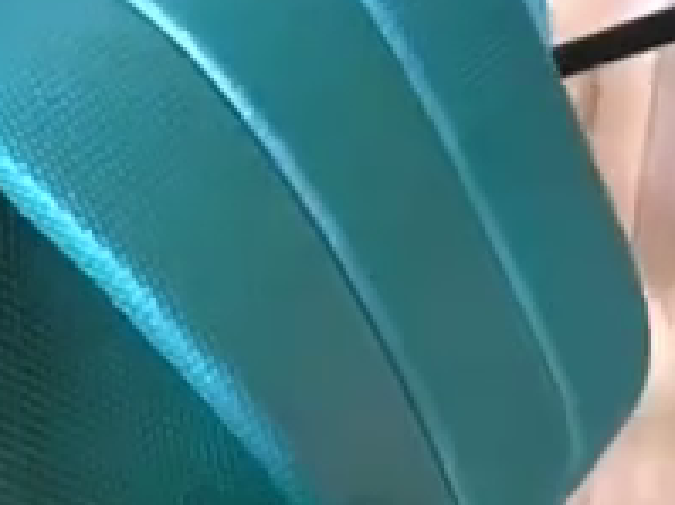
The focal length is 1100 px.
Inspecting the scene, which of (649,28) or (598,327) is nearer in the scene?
(598,327)

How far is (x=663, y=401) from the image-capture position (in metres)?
0.376

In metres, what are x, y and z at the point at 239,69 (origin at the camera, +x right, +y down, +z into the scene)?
(-0.010, -0.018, 0.111)

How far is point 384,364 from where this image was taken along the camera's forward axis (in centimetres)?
11.5

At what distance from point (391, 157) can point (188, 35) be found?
2.6 cm

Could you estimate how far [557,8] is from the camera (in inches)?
14.47

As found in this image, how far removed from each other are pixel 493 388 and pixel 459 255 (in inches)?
0.62

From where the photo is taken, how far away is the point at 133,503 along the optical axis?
0.136m

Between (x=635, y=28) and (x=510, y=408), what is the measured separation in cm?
20.5

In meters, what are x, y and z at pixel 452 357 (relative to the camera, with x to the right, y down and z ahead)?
(0.013, 0.012, 0.123)

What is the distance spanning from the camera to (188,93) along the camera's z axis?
0.351 feet

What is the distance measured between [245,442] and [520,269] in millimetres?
47

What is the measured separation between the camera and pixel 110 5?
10.7cm

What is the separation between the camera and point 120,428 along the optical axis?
0.449ft

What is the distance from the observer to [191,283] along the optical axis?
0.329 ft

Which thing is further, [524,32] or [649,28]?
[649,28]

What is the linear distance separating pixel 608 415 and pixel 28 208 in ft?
0.275

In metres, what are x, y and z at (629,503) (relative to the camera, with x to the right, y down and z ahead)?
(0.088, 0.076, 0.333)

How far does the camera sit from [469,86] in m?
0.132
